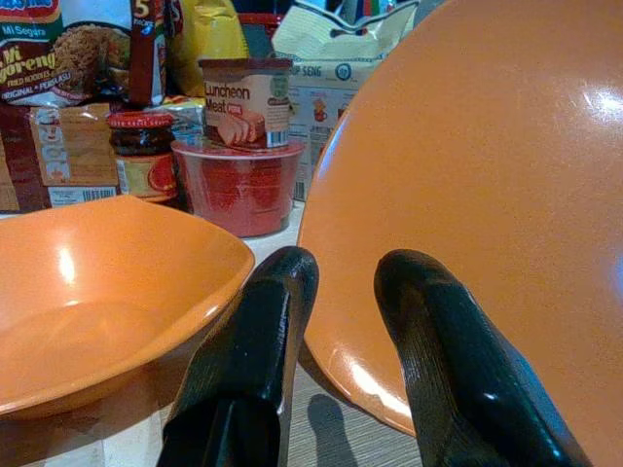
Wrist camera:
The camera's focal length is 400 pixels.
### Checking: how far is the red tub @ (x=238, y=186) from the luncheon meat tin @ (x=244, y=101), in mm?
It's about 74 mm.

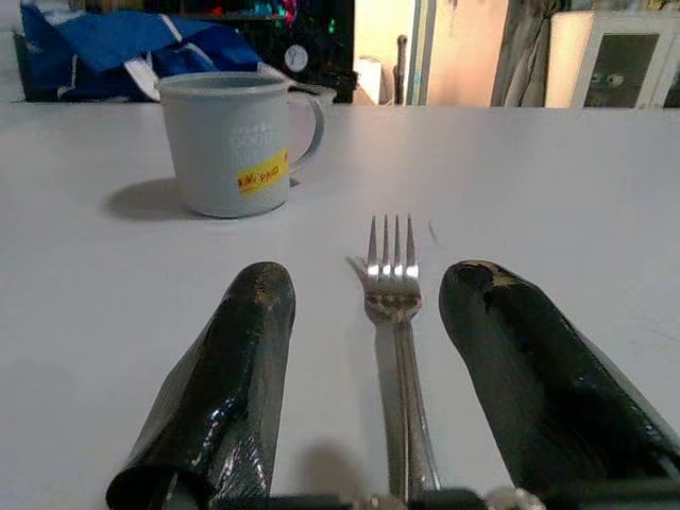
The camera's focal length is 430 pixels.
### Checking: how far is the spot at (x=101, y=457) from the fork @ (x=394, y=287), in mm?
It's about 127 mm.

